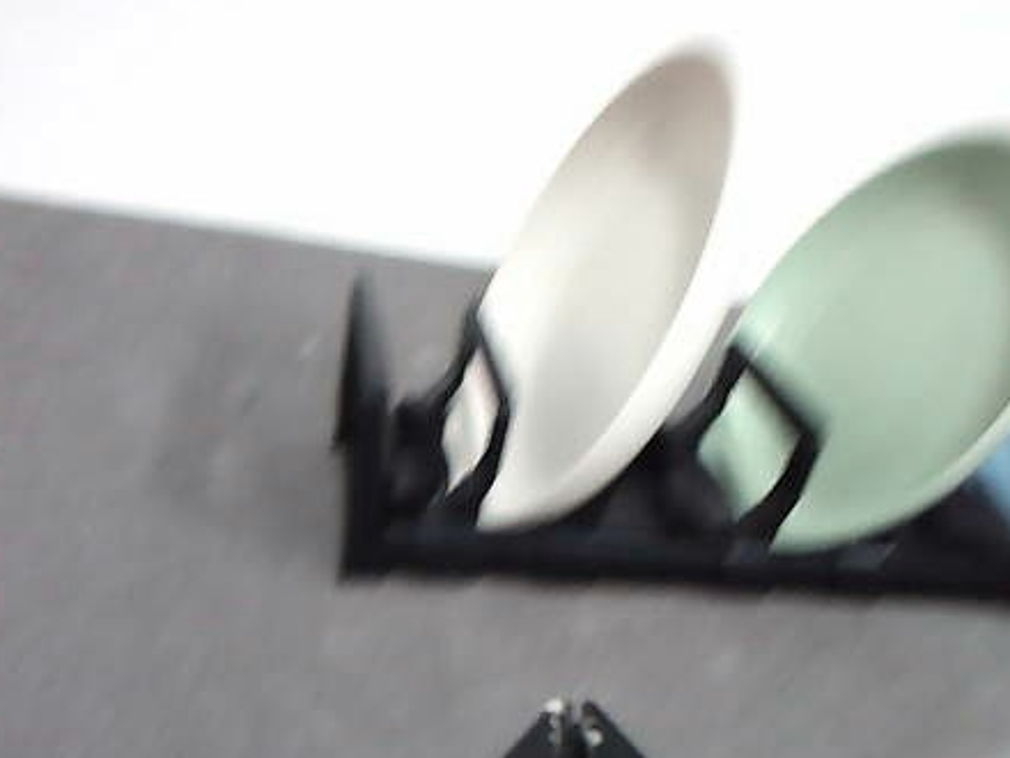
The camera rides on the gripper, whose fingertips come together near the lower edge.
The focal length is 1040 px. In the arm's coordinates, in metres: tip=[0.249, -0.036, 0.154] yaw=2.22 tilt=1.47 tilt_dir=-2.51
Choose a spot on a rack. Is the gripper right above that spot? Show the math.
Rack: pixel (659, 524)
Going straight down, the gripper lands: below the picture
Offset right in the picture: about 0.066 m
Offset up in the picture: about 0.323 m
Picture right, in the arm's axes = (cos(yaw), sin(yaw)) = (cos(2.22), sin(2.22)) = (-0.605, 0.797)
Picture up, in the arm's axes = (-sin(yaw), cos(yaw)) = (-0.797, -0.605)
Move = offset right * picture right + offset up * picture up = 0.066 * (-0.605, 0.797) + 0.323 * (-0.797, -0.605) = (-0.297, -0.143) m
New position = tip + move = (0.249, -0.036) + (-0.297, -0.143) = (-0.048, -0.179) m
Distance to move = sqrt((-0.297)^2 + (-0.143)^2) = 0.330 m
Lined up (within 0.02 m)? 0.330 >= 0.02, so no
